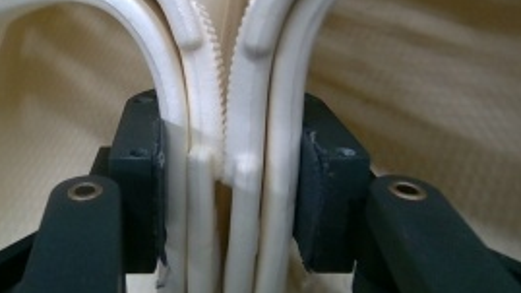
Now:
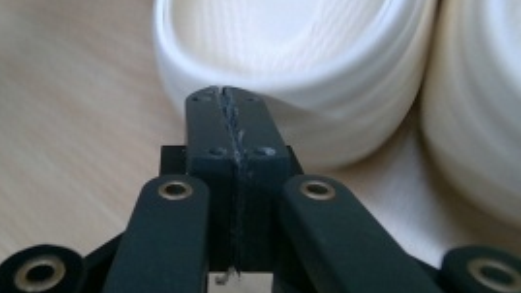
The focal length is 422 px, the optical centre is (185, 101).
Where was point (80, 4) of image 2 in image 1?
out of view
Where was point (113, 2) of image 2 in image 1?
out of view
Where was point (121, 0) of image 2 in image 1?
out of view
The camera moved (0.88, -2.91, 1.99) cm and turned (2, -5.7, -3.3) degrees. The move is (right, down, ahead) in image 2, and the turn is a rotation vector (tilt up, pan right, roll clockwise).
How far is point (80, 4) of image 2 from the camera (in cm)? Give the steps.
In image 1: out of view, so can't triangulate
Estimated depth ≈ 24.8 cm
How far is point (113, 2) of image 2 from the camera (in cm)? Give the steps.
In image 1: out of view, so can't triangulate
Estimated depth ≈ 23.8 cm
